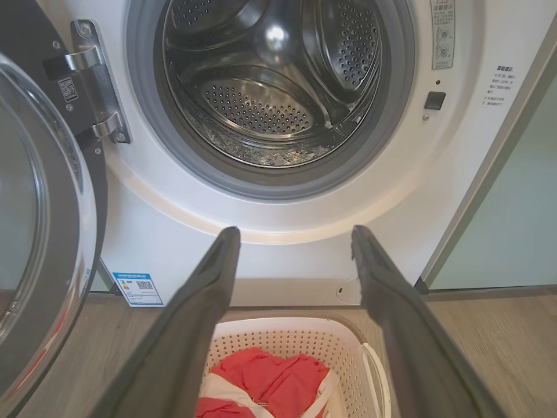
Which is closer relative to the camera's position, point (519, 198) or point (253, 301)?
point (519, 198)

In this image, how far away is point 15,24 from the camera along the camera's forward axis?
23.2 cm

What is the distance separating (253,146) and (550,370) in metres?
0.771

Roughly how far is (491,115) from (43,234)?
509mm

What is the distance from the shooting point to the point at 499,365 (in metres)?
0.563

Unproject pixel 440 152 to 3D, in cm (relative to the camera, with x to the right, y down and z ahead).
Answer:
(22.7, -7.9, 38.3)

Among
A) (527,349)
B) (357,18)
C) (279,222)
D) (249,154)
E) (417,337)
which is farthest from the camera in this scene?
(527,349)

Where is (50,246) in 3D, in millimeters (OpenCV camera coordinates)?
(-199, 32, 262)

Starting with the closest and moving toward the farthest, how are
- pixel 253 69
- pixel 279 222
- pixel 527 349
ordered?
1. pixel 253 69
2. pixel 279 222
3. pixel 527 349

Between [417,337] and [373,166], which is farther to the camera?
[373,166]

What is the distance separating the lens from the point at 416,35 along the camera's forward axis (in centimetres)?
30.3

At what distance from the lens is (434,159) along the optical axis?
1.285ft

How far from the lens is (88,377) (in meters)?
0.565

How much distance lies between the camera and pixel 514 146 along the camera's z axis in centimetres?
37.8

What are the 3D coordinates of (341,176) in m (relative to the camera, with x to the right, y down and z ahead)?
(0.095, -0.050, 0.426)

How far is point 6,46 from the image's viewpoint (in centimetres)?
22.4

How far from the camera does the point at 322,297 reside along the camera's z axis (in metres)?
0.618

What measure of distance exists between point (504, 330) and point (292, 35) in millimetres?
772

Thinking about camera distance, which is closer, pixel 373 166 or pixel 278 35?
pixel 278 35

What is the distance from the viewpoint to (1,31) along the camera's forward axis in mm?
218

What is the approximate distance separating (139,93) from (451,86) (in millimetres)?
384

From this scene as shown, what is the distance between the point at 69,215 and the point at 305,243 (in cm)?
33.5

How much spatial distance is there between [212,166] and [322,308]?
0.426 metres
